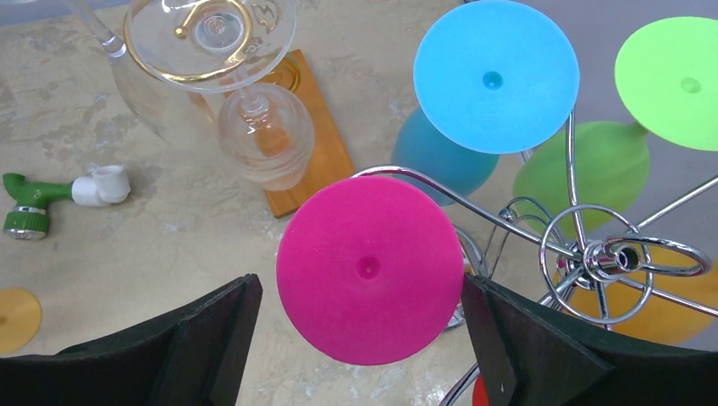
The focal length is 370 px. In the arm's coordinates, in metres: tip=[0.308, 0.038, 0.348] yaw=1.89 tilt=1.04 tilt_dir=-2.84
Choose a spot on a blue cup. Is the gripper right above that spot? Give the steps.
Blue cup: pixel (460, 167)
Where the gripper would land: (361, 272)
Gap right in the image ≈ 0.069 m
Gap up in the image ≈ 0.074 m
Image right, in the arm's axes = (cos(yaw), sin(yaw)) = (cos(1.89), sin(1.89)) = (-0.314, 0.949)
Image up, in the arm's axes = (-sin(yaw), cos(yaw)) = (-0.949, -0.314)
Move = gap right * image right + gap up * image up = 0.069 * (-0.314, 0.949) + 0.074 * (-0.949, -0.314) = (-0.092, 0.042) m
Target = tip + move = (0.308, 0.038) + (-0.092, 0.042) = (0.216, 0.080) m
Length of the move = sqrt((-0.092)^2 + 0.042^2) = 0.101 m
Lined up (within 0.02 m)? 0.101 >= 0.02, so no
